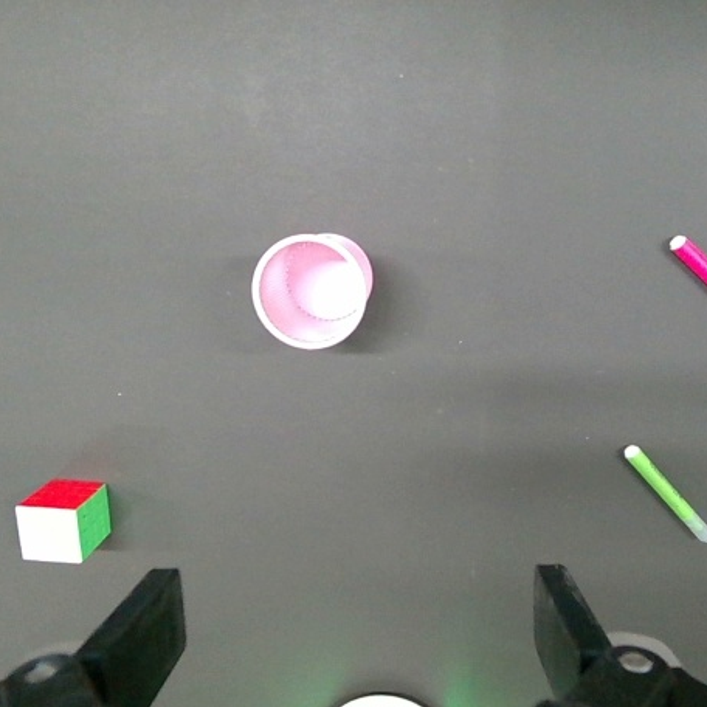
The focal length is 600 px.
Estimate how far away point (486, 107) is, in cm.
51.3
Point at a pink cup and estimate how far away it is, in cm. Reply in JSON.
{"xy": [312, 279], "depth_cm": 54.9}
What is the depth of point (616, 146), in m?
0.517
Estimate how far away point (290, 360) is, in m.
0.579
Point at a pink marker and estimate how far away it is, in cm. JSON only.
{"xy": [689, 251], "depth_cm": 52.9}
